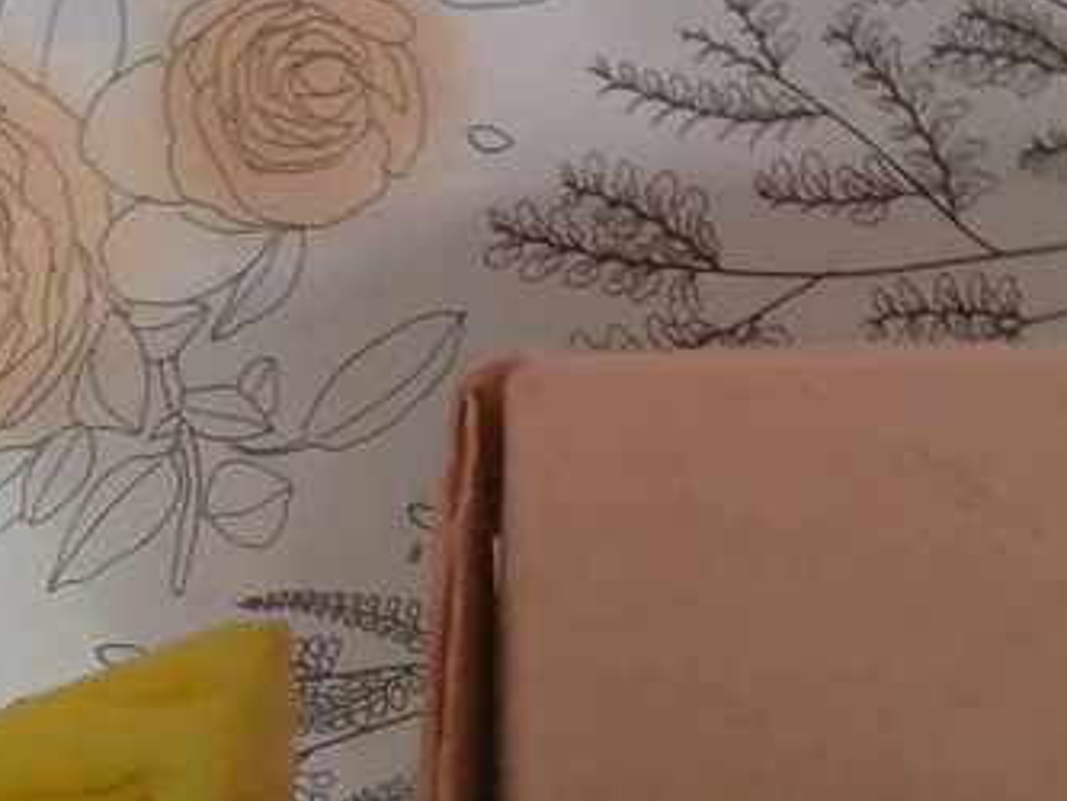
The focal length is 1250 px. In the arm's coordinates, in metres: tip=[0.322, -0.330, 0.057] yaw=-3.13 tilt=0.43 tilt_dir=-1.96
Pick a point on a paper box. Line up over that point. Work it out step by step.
Paper box: pixel (898, 757)
Going straight down, the gripper lands at: (359, 529)
Gap right in the image ~ 0.022 m
Gap up in the image ~ 0.006 m, after correcting for the viewing angle (in raw pixels, the point is below the landing spot)
Image right, in the arm's axes = (cos(yaw), sin(yaw)) = (cos(-3.13), sin(-3.13)) = (-1.000, -0.012)
Image up, in the arm's axes = (-sin(yaw), cos(yaw)) = (0.012, -1.000)
Move = gap right * image right + gap up * image up = 0.022 * (-1.000, -0.012) + 0.006 * (0.012, -1.000) = (-0.022, -0.006) m
Target = tip + move = (0.322, -0.330) + (-0.022, -0.006) = (0.300, -0.336) m
Distance to move = sqrt((-0.022)**2 + (-0.006)**2) = 0.023 m
Lined up before moving (within 0.02 m)? 0.023 >= 0.02, so no
